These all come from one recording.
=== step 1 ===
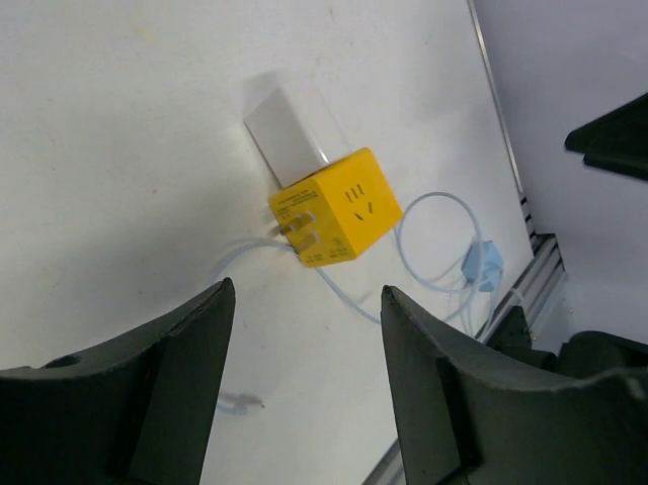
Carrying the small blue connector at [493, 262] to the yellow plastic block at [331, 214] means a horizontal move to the left in the frame.
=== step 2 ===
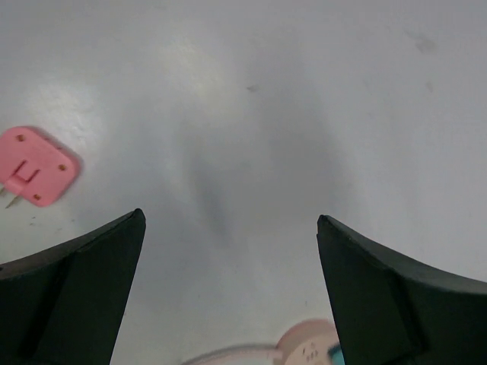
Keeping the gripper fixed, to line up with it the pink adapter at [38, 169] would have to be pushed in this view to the right.
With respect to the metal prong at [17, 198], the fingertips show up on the right side of the frame.
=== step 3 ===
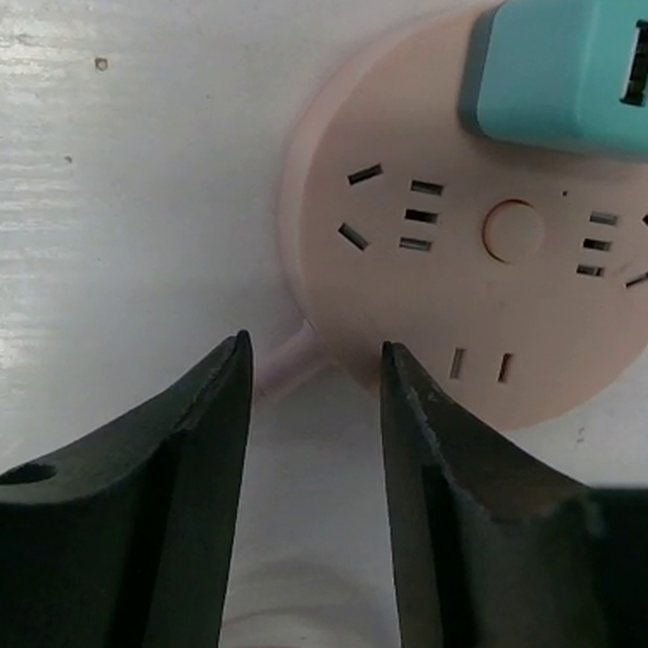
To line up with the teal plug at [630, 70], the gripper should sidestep right.
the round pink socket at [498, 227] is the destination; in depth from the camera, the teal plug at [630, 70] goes farther
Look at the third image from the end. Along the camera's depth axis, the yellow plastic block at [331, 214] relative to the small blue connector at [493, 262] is closer.
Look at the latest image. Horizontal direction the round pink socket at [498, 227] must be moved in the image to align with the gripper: left.
